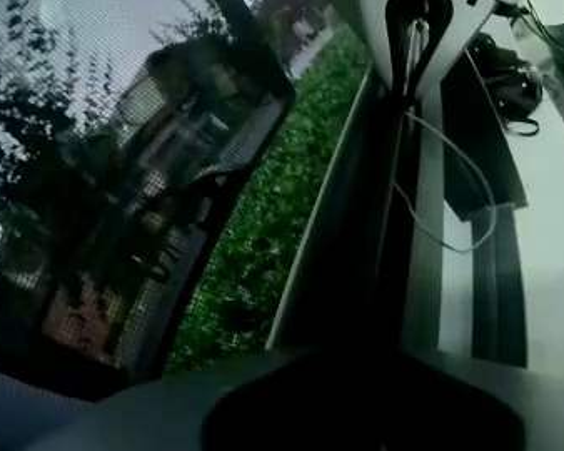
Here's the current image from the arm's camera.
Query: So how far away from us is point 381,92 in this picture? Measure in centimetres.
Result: About 16.4 centimetres.
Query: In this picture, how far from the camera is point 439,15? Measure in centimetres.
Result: About 12.6 centimetres.
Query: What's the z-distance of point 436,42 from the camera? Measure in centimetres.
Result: About 12.9 centimetres.
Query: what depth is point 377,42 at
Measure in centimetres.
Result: About 15.0 centimetres.
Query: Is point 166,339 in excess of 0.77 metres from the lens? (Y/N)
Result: N.
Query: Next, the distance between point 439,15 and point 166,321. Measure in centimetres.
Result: About 51.2 centimetres.
